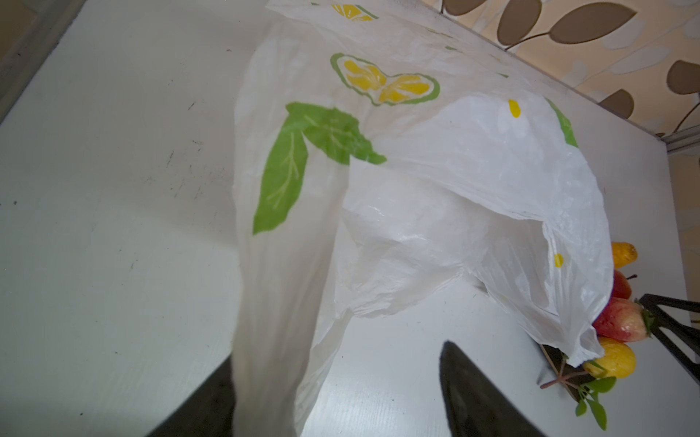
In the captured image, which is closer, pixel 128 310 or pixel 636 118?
pixel 128 310

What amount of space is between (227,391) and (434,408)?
327 millimetres

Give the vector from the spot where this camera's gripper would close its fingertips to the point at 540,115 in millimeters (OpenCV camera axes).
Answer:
(124, -113, 62)

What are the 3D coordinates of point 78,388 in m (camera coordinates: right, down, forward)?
(-0.248, 0.145, 0.222)

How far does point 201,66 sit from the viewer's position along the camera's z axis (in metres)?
0.313

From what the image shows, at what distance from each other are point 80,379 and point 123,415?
1.97 inches

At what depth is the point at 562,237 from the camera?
7.27 inches

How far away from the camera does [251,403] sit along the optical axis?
0.288 ft

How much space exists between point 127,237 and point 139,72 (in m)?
0.187

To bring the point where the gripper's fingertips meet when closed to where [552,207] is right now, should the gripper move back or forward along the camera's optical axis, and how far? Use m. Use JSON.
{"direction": "forward", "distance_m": 0.082}

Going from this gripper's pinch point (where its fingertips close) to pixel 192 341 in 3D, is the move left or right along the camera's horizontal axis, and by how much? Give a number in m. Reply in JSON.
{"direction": "left", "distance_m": 0.162}

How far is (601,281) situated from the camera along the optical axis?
0.200 m

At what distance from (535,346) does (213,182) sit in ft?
1.652

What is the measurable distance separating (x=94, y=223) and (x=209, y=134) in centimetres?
14.5

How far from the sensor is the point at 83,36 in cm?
28.2

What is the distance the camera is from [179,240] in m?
0.268

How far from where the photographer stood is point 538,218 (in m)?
0.174

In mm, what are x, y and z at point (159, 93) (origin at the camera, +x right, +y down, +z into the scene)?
(-229, -141, 293)

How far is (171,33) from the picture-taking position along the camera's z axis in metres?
0.311

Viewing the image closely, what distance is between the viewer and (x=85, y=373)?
0.225 m

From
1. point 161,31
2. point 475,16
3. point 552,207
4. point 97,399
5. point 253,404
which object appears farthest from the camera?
point 475,16

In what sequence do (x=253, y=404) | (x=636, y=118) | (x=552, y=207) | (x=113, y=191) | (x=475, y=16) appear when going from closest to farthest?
(x=253, y=404), (x=552, y=207), (x=113, y=191), (x=475, y=16), (x=636, y=118)

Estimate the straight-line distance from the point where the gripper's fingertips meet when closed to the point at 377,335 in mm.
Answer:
233

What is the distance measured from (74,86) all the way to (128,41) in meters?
0.078

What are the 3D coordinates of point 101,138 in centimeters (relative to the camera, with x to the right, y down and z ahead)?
(-27.2, -8.3, 26.7)

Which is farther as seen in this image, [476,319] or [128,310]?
[476,319]

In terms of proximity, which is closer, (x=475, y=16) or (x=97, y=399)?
(x=97, y=399)
